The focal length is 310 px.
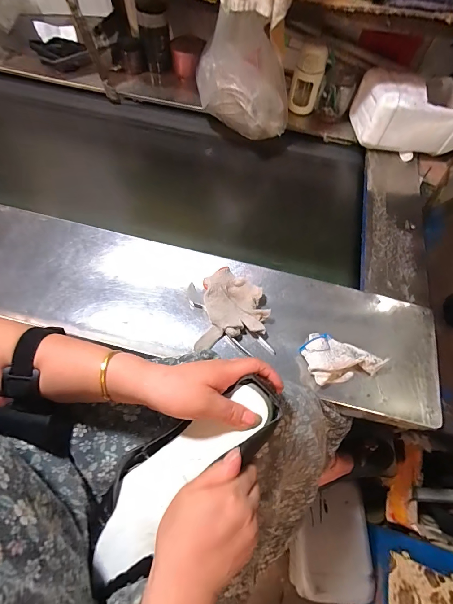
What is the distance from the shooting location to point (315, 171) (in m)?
0.806

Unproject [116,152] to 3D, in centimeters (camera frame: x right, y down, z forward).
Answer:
(-30.5, -41.4, 89.2)

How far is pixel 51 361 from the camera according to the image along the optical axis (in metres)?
0.313

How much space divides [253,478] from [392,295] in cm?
46.4

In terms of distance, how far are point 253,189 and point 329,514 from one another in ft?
3.160

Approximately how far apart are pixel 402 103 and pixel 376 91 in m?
0.072

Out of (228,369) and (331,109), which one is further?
(331,109)

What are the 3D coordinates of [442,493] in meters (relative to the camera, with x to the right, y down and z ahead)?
(0.545, 0.486, 0.779)

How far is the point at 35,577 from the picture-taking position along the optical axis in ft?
0.732

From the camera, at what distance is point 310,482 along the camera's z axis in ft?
1.523

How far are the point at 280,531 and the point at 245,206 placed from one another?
75.3 cm

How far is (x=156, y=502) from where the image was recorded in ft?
1.001

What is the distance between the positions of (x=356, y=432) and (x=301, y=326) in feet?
1.277

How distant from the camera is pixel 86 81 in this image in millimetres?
910

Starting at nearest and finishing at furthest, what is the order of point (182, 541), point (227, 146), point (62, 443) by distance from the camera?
1. point (182, 541)
2. point (62, 443)
3. point (227, 146)

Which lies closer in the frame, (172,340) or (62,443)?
(62,443)

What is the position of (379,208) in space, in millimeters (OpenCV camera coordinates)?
(352, -213, 732)

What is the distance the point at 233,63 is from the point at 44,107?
53.7 cm

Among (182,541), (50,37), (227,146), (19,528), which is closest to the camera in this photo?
(19,528)

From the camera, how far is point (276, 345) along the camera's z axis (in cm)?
55.3

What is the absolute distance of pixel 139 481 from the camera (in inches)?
12.46

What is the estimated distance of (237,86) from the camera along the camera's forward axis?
0.695m

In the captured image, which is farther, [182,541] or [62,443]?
[62,443]
